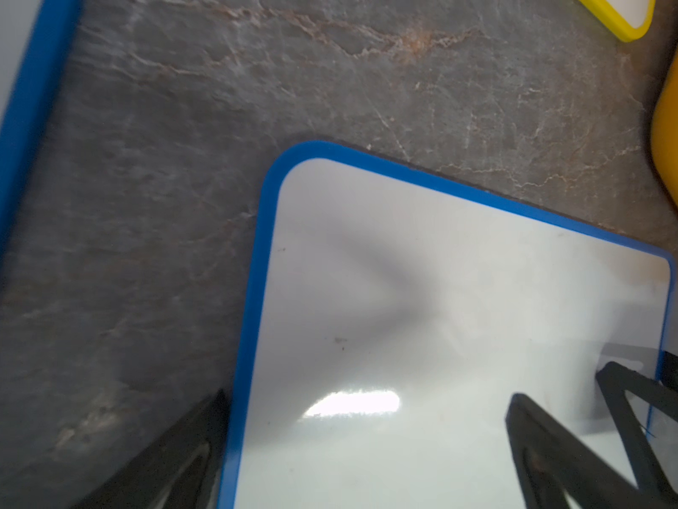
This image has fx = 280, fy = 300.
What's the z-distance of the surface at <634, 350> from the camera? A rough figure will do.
approx. 18 cm
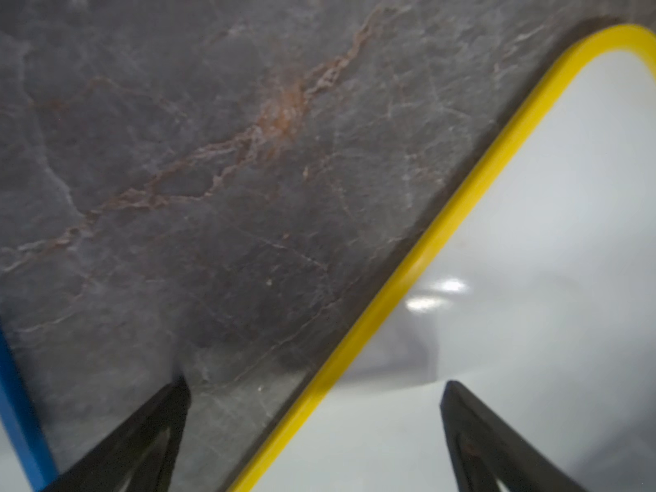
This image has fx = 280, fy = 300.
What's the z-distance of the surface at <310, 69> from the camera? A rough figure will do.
approx. 7 cm
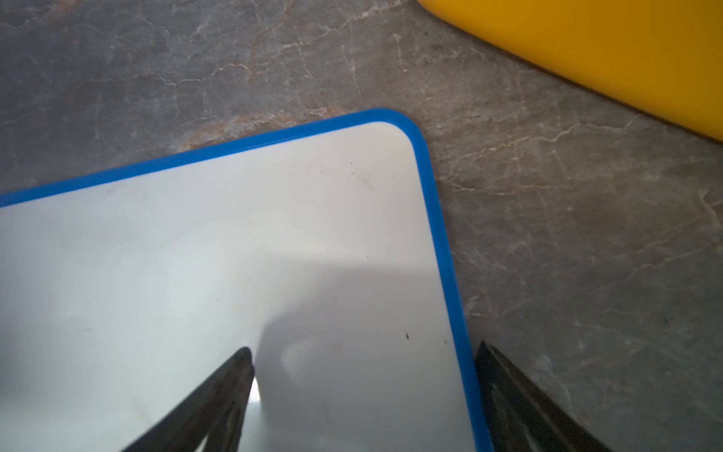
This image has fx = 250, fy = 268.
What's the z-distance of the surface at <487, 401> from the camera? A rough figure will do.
approx. 9 cm
